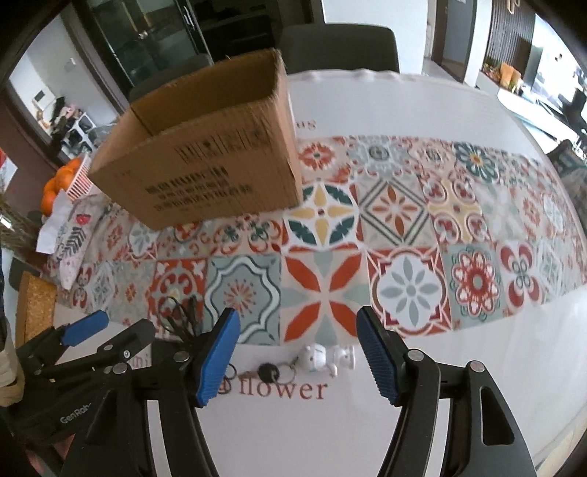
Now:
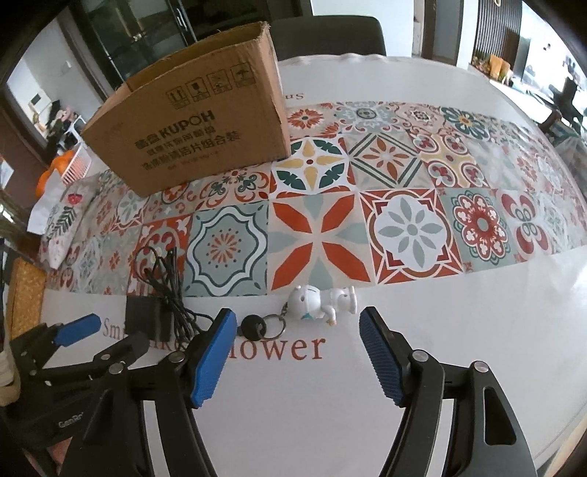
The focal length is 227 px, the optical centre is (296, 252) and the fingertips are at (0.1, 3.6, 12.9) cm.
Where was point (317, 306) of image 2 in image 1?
[323, 363]
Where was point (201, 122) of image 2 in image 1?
[214, 176]
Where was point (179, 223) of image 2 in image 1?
[194, 266]
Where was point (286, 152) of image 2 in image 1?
[298, 201]
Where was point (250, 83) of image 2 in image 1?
[264, 144]
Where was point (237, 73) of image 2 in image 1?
[251, 134]
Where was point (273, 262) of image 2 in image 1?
[285, 317]
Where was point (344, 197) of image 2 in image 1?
[352, 256]
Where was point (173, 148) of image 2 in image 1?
[185, 195]
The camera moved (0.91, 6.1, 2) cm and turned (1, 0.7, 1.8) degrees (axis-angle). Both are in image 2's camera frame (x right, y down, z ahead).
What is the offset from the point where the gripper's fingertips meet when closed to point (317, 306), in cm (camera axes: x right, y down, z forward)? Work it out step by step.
Match in image 1: (323, 363)
Lens distortion: too large to triangulate
Estimated depth ~ 15.7 cm
Right of the camera = (x - centre x) * depth / focal length = (317 - 296) * 15.7 / 227 = 1.5 cm
Down from the camera = (y - centre y) * depth / focal length = (306 - 252) * 15.7 / 227 = 3.7 cm
Offset = (right, down, depth) - fingertips = (1.5, 3.7, 15.7) - (0.1, 3.6, 12.9) = (1.4, 0.1, 2.8) cm
Would closing now pinch that exact spot? no
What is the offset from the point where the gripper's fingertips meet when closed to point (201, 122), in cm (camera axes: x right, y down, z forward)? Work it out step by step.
Match in image 1: (214, 176)
Lens distortion: too large to triangulate
Estimated depth ~ 18.5 cm
Right of the camera ~ -9.5 cm
Down from the camera ~ -13.1 cm
Offset = (right, down, depth) - fingertips = (-9.5, -13.1, 18.5) - (0.1, 3.6, 12.9) = (-9.6, -16.7, 5.6) cm
Would closing now pinch that exact spot? no
